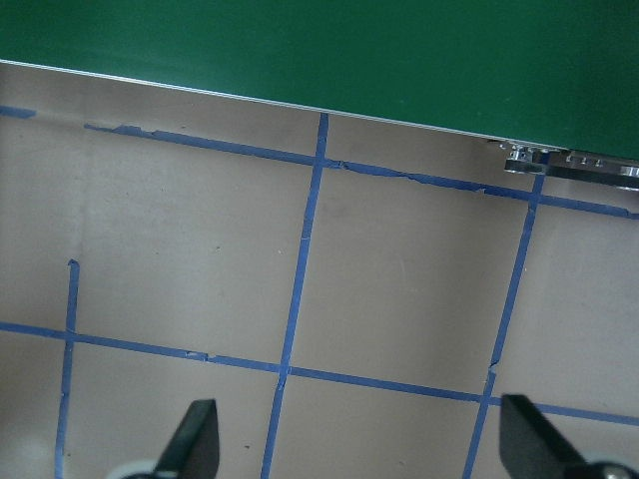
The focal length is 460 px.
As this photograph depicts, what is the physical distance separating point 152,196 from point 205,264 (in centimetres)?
9.4

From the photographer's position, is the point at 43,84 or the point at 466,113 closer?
the point at 466,113

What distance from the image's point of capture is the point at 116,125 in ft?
1.606

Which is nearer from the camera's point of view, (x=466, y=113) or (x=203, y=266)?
(x=466, y=113)

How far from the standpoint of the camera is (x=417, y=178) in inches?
19.71

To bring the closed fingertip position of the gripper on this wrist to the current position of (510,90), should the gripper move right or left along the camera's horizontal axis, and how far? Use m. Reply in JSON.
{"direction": "right", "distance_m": 0.157}

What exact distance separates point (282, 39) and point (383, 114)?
11.1 centimetres

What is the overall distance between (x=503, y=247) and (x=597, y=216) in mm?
107

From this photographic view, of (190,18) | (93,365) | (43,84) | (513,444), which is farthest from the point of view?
(93,365)

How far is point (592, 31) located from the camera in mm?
408

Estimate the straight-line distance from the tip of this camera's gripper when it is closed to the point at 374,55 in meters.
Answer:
0.334

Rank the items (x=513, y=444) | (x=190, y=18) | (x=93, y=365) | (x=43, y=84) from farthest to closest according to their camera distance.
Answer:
(x=93, y=365) → (x=43, y=84) → (x=190, y=18) → (x=513, y=444)

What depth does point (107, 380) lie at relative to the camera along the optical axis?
541mm

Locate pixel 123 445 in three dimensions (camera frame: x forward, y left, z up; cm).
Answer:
(55.6, 23.8, -24.7)

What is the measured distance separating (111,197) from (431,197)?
34.7 cm

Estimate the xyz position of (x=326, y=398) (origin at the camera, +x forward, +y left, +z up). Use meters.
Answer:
(0.546, -0.006, -0.187)

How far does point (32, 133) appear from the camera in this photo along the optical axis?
0.490 m

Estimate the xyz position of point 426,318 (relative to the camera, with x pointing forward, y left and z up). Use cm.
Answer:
(52.9, -12.0, -9.0)

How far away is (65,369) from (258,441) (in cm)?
24.0

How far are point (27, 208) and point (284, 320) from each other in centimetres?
30.6

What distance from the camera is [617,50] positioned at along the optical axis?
1.346ft

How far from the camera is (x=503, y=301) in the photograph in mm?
526

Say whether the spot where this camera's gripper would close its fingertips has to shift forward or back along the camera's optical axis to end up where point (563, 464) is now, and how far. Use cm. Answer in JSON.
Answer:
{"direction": "back", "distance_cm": 5.1}

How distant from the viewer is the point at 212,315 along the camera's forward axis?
528 millimetres

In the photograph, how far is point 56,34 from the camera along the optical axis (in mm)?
405

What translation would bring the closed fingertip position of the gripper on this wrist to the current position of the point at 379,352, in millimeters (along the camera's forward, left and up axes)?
(376, -55, -73)

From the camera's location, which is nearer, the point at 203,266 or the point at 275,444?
the point at 203,266
